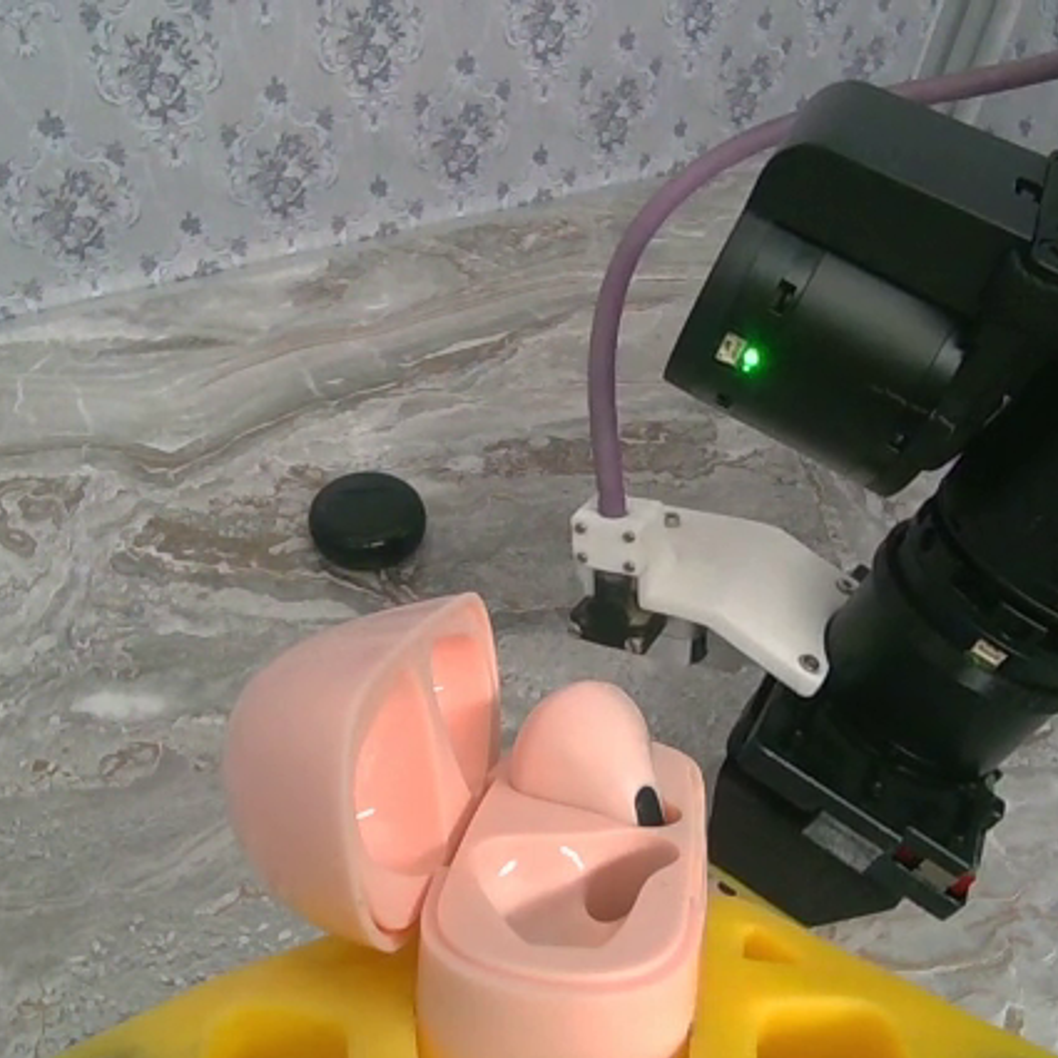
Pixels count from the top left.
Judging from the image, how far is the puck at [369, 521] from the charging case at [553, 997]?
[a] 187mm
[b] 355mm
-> [b]
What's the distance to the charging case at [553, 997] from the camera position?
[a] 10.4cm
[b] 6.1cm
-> [b]
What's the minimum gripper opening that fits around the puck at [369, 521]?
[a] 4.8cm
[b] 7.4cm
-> [a]
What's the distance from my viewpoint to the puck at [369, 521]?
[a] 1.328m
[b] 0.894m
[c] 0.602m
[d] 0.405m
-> [d]
